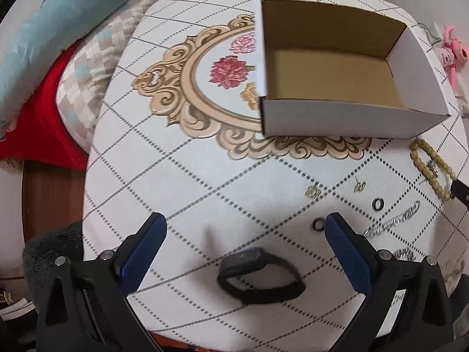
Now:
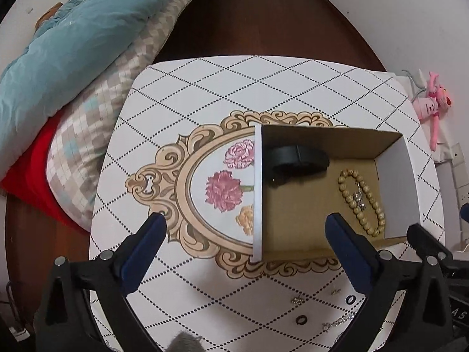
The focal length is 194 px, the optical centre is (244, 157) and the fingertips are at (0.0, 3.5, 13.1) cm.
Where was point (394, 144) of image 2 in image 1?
[402, 35]
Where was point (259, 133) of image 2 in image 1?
[259, 7]
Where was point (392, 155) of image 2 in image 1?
[402, 48]
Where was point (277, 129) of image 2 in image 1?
[279, 5]
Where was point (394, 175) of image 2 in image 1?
[407, 66]
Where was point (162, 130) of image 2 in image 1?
[172, 36]
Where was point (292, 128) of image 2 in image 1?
[295, 3]
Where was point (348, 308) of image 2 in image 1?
[376, 217]
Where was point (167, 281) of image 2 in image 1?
[162, 170]
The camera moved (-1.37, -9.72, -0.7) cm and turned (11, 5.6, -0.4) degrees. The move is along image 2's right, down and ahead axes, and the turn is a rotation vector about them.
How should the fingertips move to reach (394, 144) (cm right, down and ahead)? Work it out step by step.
Match in image 1: (402, 35)
Lens distortion: too large to triangulate
Estimated depth ≈ 18.8 cm
Right of the camera ≈ 18.7 cm
Down from the camera ≈ -1.6 cm
From the fingertips = (right, down, depth) − fingertips = (18.7, -1.6, 18.8) − (0.0, 3.5, 13.1) = (18.7, -5.1, 5.7) cm
Between the fingers? no
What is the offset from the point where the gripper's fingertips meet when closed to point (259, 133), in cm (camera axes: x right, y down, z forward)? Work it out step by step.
Match in image 1: (259, 7)
Lens distortion: too large to triangulate
Estimated depth ≈ 17.2 cm
Right of the camera = (x − centre x) × depth / focal length = (259 − 244) × 17.2 / 194 = 1.3 cm
Down from the camera = (y − centre y) × depth / focal length = (133 − 157) × 17.2 / 194 = -2.1 cm
From the fingertips = (right, down, depth) − fingertips = (1.3, -2.1, 17.2) − (0.0, 3.5, 13.1) = (1.3, -5.6, 4.1) cm
Between the fingers? no
